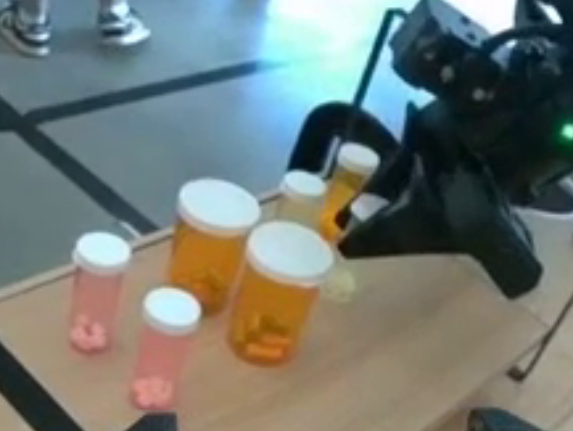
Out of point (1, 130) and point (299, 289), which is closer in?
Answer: That would be point (299, 289).
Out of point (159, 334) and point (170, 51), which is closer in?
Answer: That would be point (159, 334).
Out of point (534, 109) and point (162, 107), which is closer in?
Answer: That would be point (534, 109).
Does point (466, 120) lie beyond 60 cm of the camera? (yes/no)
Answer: no
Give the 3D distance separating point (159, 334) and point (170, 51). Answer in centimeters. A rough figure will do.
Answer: It comes to 257 cm.
